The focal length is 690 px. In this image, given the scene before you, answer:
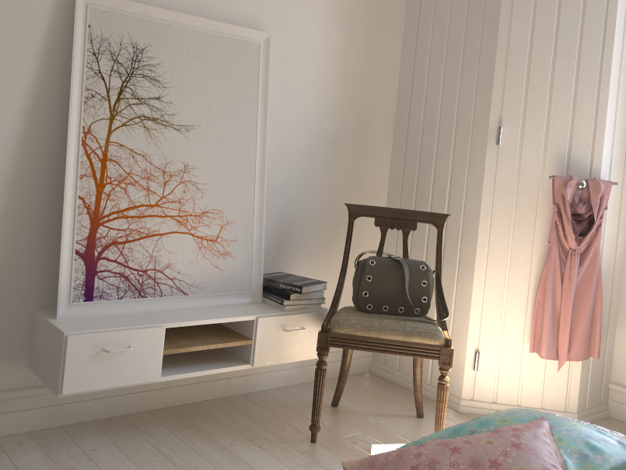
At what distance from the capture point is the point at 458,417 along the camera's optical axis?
314cm

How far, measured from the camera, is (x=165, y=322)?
2540mm

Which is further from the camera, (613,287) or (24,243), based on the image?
(613,287)

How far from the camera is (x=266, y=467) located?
8.21 feet

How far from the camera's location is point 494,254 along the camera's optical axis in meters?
3.12

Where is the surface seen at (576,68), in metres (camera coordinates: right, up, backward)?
(1.19, 0.75, -2.99)

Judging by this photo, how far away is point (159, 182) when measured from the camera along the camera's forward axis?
2665 mm

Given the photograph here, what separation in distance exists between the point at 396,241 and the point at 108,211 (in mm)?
1542

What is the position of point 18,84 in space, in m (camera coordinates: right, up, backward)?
(-1.03, 0.52, -2.38)

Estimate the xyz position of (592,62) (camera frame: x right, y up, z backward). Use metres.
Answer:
(1.26, 0.77, -2.98)

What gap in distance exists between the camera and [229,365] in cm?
275

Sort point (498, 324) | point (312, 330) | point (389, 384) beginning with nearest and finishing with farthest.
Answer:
point (312, 330) → point (498, 324) → point (389, 384)

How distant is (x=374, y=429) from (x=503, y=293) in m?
0.84

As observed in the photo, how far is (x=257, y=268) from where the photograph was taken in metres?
2.97

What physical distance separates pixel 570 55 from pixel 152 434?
7.73ft

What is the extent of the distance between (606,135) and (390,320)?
1.31 metres

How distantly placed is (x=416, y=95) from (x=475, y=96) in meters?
0.37

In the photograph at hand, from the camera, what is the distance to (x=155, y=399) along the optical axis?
2914 millimetres

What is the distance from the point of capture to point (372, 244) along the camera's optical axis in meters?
3.56

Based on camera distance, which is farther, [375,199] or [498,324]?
[375,199]

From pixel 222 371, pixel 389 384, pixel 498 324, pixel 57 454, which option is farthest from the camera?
pixel 389 384

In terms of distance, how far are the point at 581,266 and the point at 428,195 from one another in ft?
2.53

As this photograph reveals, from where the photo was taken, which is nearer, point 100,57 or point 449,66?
point 100,57
